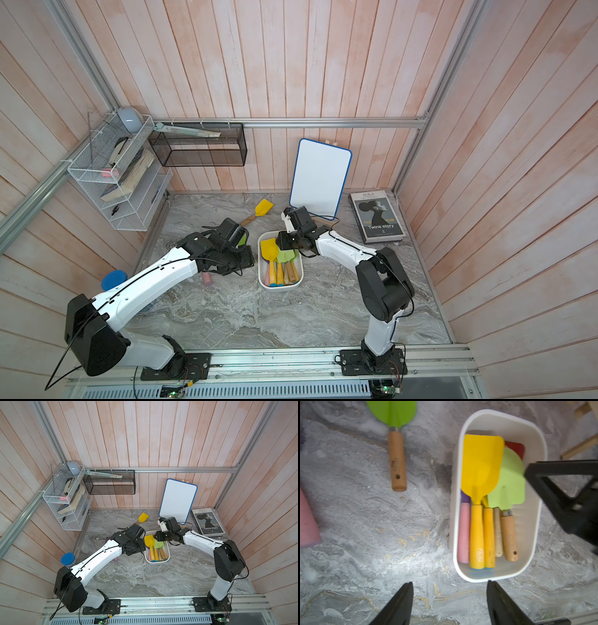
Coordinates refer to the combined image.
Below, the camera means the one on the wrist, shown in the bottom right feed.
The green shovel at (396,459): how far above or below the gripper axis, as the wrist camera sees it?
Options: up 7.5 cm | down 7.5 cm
up 7.5 cm

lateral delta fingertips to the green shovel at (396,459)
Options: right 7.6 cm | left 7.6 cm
left 7.6 cm

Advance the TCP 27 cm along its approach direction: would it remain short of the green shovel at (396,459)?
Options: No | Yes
No

